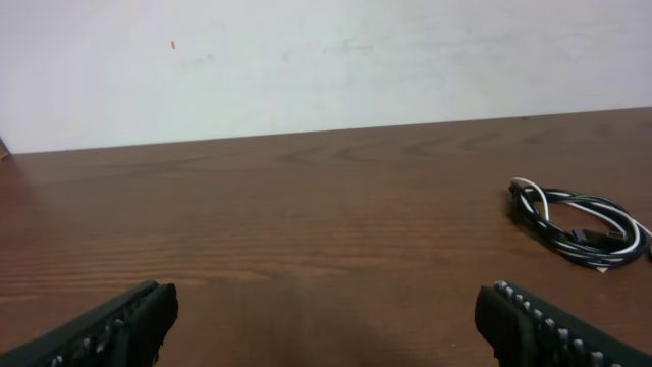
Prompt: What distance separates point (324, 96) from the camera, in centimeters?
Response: 58 cm

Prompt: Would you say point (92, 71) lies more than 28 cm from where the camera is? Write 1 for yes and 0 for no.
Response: 1

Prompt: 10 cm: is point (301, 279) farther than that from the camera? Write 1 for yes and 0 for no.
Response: 1

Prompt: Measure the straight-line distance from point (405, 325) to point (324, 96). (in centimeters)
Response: 42 cm

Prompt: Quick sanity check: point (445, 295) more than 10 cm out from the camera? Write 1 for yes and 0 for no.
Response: 1

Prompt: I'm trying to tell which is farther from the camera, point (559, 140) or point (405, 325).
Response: point (559, 140)

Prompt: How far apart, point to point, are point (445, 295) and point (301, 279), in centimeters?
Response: 13 cm

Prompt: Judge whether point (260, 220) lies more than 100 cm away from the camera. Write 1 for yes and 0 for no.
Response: 0

